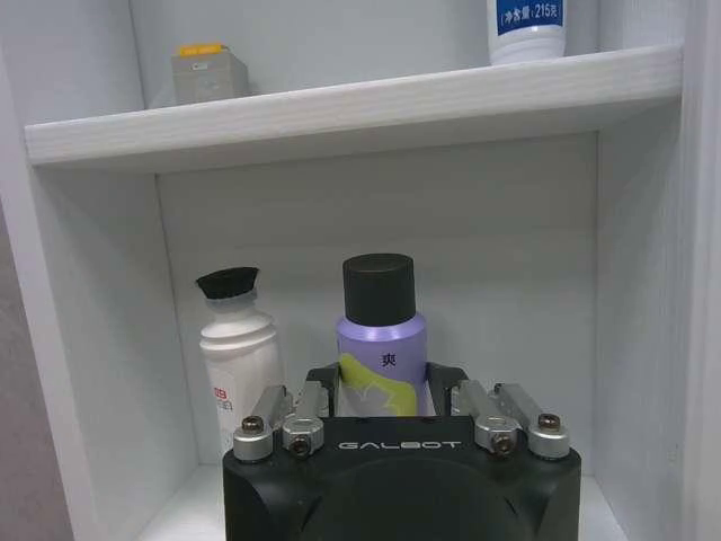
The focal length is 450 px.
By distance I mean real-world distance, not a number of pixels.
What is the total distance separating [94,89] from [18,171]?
65mm

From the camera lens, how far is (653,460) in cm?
17.9

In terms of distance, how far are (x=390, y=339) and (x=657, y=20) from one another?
0.159 metres

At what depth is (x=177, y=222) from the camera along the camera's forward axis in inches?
10.95

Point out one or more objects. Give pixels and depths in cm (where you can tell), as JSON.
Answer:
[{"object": "white bottle", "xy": [237, 361], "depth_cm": 21.1}, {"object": "purple bottle", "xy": [381, 338]}, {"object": "small grey box", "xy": [208, 74], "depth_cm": 22.4}]

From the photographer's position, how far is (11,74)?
0.606ft

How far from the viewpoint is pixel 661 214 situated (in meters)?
0.168

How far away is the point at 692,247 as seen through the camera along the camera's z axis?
14.2cm

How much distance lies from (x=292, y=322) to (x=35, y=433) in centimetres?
24.4

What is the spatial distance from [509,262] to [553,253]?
0.024 m

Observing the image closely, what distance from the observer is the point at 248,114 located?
0.173 meters

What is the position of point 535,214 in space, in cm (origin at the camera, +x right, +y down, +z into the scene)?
(9.6, -3.4, 24.3)

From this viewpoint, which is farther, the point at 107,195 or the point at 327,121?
the point at 107,195

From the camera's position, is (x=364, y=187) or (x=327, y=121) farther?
(x=364, y=187)

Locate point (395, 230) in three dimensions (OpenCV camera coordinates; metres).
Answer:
(0.020, -0.027, 0.258)

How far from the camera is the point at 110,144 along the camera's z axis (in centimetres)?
18.4

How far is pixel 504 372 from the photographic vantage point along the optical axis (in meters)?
0.262

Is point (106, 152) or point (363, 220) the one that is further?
point (363, 220)
